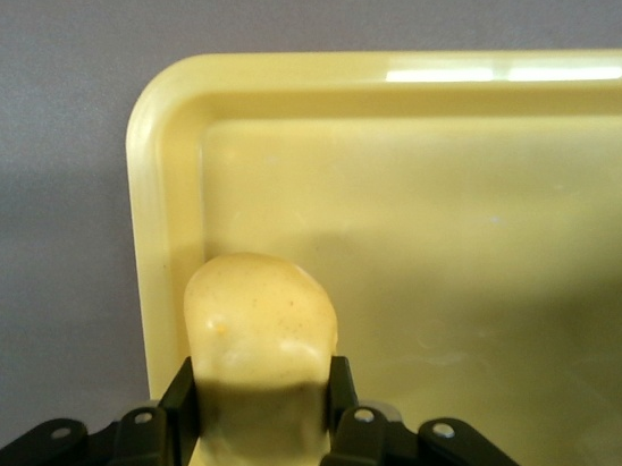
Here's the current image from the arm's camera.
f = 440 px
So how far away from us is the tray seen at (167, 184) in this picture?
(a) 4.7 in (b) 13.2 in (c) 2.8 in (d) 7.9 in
(d) 7.9 in

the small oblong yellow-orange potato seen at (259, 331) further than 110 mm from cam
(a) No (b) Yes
(b) Yes

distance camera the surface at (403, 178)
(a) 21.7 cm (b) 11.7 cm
(a) 21.7 cm

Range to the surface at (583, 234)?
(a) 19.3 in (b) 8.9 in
(b) 8.9 in

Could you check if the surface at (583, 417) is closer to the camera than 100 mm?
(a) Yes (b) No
(b) No

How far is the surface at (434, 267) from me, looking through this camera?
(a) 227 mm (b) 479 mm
(a) 227 mm

